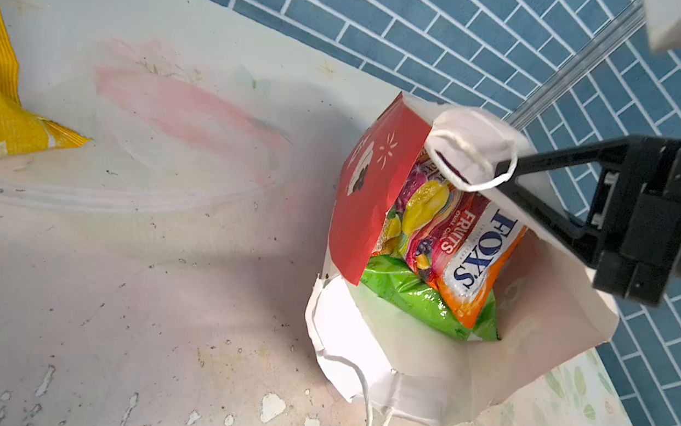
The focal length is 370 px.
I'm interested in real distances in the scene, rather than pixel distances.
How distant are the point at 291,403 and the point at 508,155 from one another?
0.239m

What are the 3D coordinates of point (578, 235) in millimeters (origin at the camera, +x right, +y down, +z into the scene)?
(124, 11, 173)

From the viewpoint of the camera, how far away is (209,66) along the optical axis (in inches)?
17.60

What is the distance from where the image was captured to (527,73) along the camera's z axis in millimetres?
756

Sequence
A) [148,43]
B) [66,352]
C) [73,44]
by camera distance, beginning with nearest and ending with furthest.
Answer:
[66,352]
[73,44]
[148,43]

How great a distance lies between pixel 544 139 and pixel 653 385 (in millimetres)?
521

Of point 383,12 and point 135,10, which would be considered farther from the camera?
point 383,12

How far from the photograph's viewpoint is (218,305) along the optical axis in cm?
30.9

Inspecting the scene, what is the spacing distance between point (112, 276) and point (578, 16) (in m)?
0.819

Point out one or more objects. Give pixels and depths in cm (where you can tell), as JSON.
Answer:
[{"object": "orange packet", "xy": [460, 241], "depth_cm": 25.5}, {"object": "green packet", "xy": [415, 299], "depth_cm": 28.3}, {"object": "paper bag", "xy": [375, 196]}]

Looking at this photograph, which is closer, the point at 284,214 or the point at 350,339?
the point at 350,339

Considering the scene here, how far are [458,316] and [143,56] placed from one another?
1.226ft

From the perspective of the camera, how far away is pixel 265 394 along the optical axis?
11.39 inches

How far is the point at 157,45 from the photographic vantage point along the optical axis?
16.61 inches

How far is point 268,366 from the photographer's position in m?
0.302

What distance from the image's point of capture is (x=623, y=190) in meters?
0.150

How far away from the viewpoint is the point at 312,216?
16.24 inches

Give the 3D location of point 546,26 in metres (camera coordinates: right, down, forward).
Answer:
(0.392, -0.326, 0.671)
